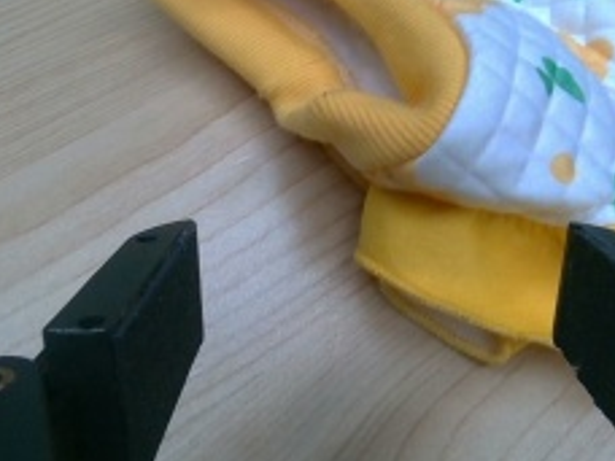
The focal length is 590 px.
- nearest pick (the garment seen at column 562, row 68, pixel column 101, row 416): Pixel column 101, row 416
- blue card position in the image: Blue card not visible
